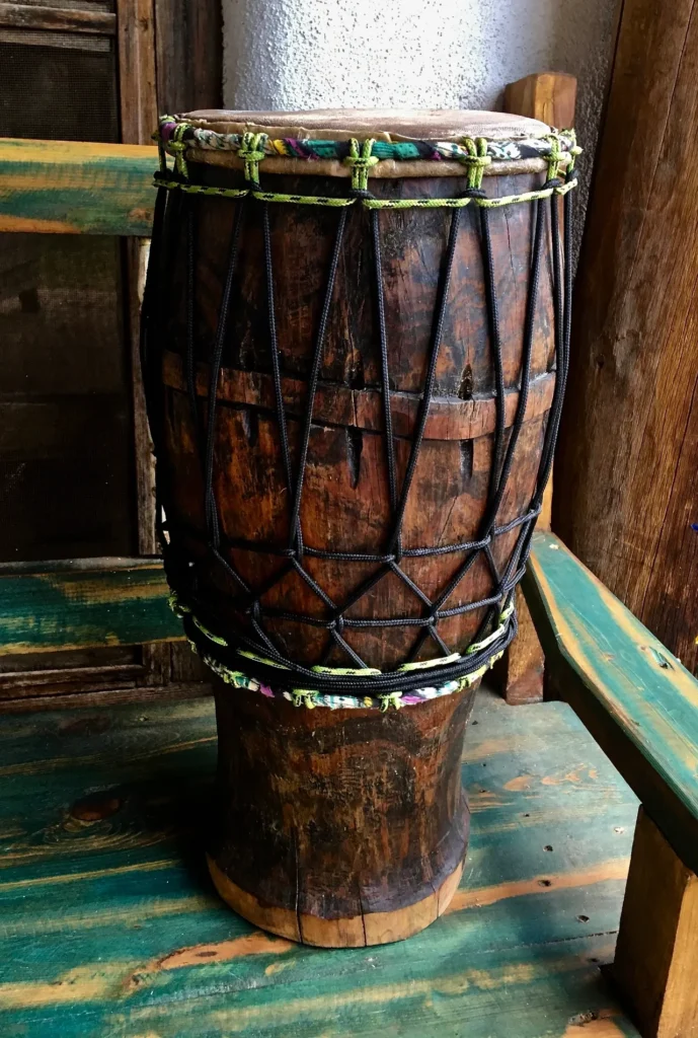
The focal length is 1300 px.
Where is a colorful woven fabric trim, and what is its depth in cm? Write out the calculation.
Location: (379, 146)
Edge pixels: (161, 140), (577, 153)
Size in pixels = sqrt((577 - 161)^2 + (153 - 140)^2) = 416 px
True size: about 27.3 cm
Distance = focal length * true size / size in pixels = 1300 * 27.3 / 416 = 85.3 cm
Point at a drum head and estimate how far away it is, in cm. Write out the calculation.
Location: (375, 124)
Edge pixels: (178, 118), (549, 127)
Size in pixels = sqrt((549 - 178)^2 + (127 - 118)^2) = 371 px
True size: about 25.1 cm
Distance = focal length * true size / size in pixels = 1300 * 25.1 / 371 = 88.0 cm
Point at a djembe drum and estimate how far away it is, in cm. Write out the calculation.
Location: (354, 478)
Edge pixels: (329, 940), (366, 118)
Size in pixels = sqrt((366 - 329)^2 + (940 - 118)^2) = 823 px
True size: about 58.4 cm
Distance = focal length * true size / size in pixels = 1300 * 58.4 / 823 = 92.2 cm
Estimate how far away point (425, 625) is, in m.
0.96
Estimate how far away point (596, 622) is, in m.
1.12
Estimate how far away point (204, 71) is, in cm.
127.9
